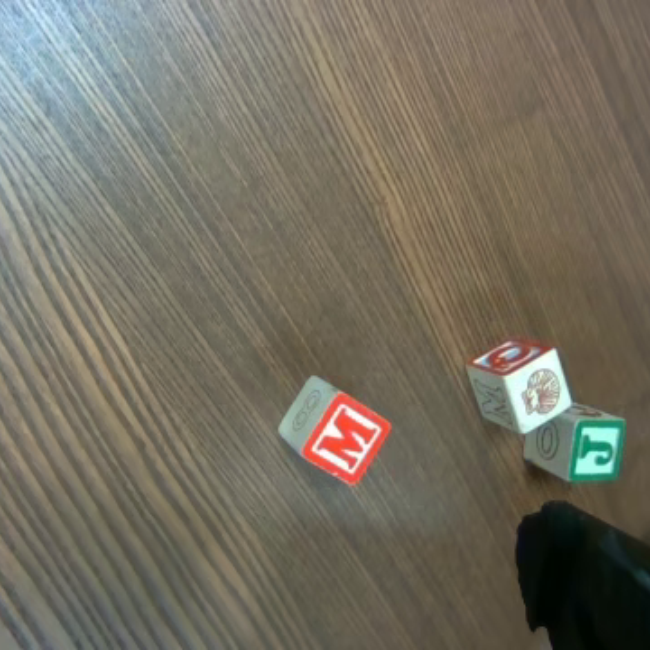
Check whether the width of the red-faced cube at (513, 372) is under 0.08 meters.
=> yep
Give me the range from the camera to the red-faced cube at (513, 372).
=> approximately 25.4 centimeters
